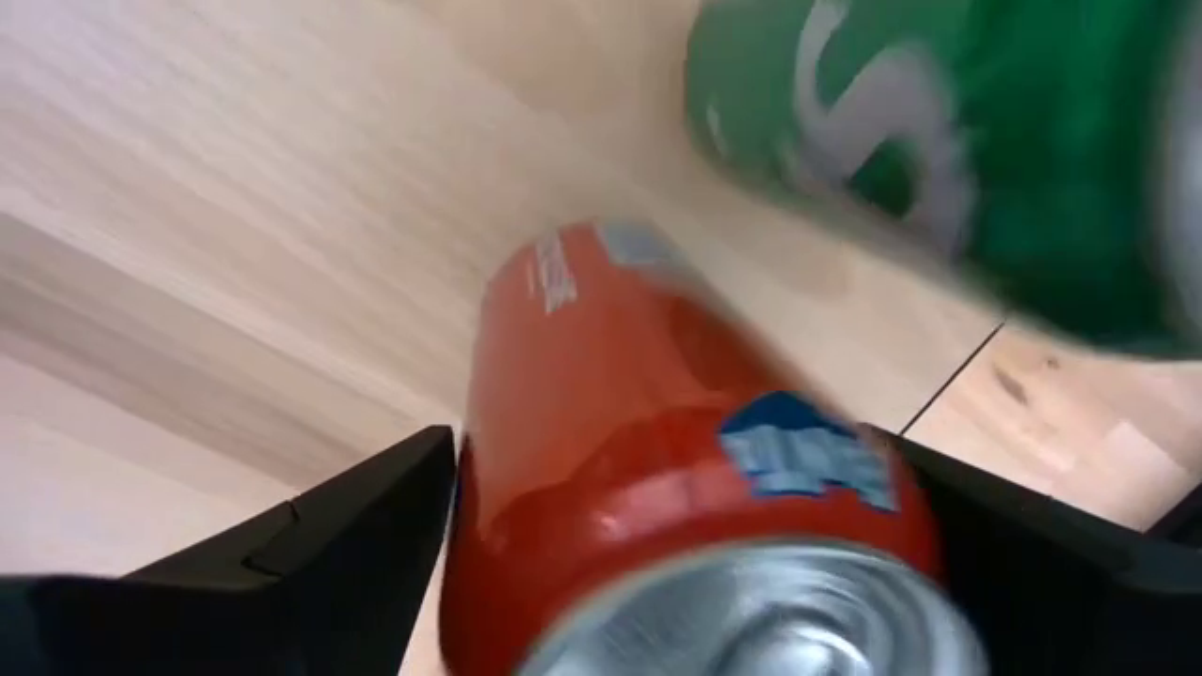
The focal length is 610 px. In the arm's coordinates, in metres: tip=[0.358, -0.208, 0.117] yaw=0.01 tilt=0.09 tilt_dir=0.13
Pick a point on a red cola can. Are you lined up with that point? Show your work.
Red cola can: pixel (695, 532)
Where the gripper would land: (655, 446)
Offset right in the image ≈ -0.004 m
Offset up in the image ≈ 0.014 m (as if seen from straight overhead; perspective puts the point's pixel below the landing spot)
Image right, in the arm's axes = (cos(yaw), sin(yaw)) = (cos(0.01), sin(0.01)) = (1.000, 0.010)
Image up, in the arm's axes = (-sin(yaw), cos(yaw)) = (-0.010, 1.000)
Move = offset right × image right + offset up × image up = -0.004 × (1.000, 0.010) + 0.014 × (-0.010, 1.000) = (-0.004, 0.014) m
New position = tip + move = (0.358, -0.208) + (-0.004, 0.014) = (0.354, -0.194) m
Distance to move = √((-0.004)² + 0.014²) = 0.015 m
Lined up (within 0.02 m)? 0.015 < 0.02, so yes
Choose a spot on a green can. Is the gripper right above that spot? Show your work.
Green can: pixel (996, 115)
Where the gripper would land: (655, 446)
Offset right in the image ≈ 0.023 m
Offset up in the image ≈ 0.056 m
Image right, in the arm's axes = (cos(yaw), sin(yaw)) = (cos(0.01), sin(0.01)) = (1.000, 0.010)
Image up, in the arm's axes = (-sin(yaw), cos(yaw)) = (-0.010, 1.000)
Move = offset right × image right + offset up × image up = 0.023 × (1.000, 0.010) + 0.056 × (-0.010, 1.000) = (0.022, 0.056) m
New position = tip + move = (0.358, -0.208) + (0.022, 0.056) = (0.380, -0.152) m
Distance to move = √(0.022² + 0.056²) = 0.060 m
Lined up (within 0.02 m)? 0.060 ≥ 0.02, so no
